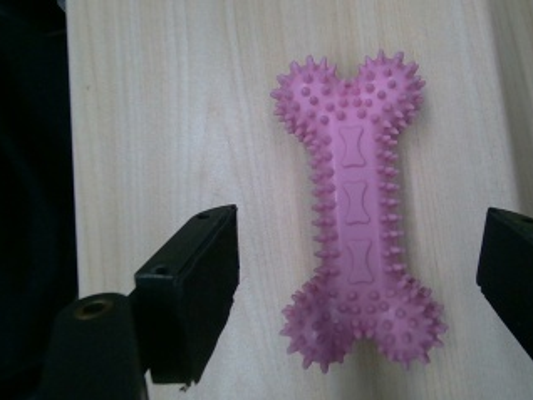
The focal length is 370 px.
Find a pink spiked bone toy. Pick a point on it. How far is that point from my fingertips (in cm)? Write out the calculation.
Where the fingertips would meet: pixel (351, 221), depth: about 11.2 cm
Pink spiked bone toy: pixel (361, 300), depth: about 12.6 cm
Forward = object depth - fingertip depth = 12.6 - 11.2 = 1.4 cm
Right of the fingertips: about 0.4 cm
Down from the fingertips: about 2.8 cm
Straight-line distance = sqrt(forward^2 + right^2 + down^2) = sqrt(1.4^2 + 0.4^2 + 2.8^2) = 3.2 cm
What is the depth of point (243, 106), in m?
0.168
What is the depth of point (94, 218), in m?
0.168
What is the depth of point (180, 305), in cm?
6.7
